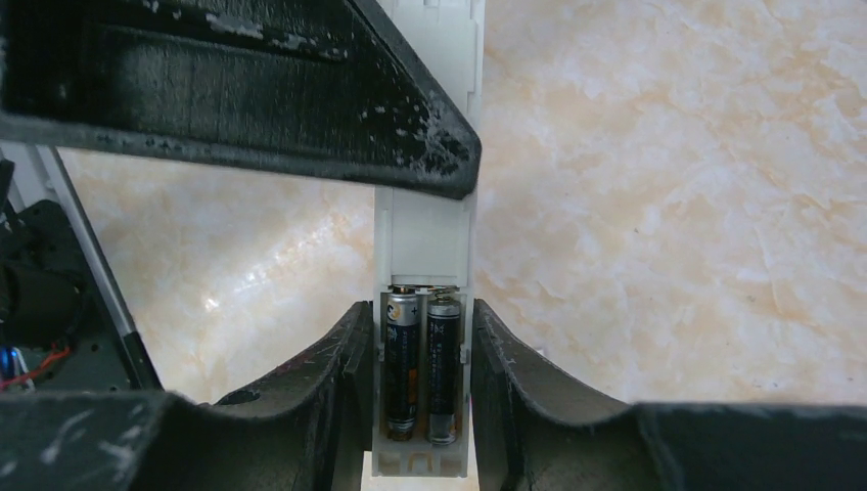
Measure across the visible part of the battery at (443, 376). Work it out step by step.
Real span ≈ 4.3 cm
Edge pixels: (443, 298), (443, 444)
Apparent span = 444 − 298 = 146 px
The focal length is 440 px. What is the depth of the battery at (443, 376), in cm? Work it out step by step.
Distance from the camera = focal length × real span / apparent span = 440 × 4.3 / 146 = 13.0 cm
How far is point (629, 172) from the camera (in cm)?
37.5
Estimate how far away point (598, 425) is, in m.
0.041
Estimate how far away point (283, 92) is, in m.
0.082
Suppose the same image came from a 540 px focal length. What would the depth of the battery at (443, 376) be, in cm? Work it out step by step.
Distance from the camera = focal length × real span / apparent span = 540 × 4.3 / 146 = 15.9 cm
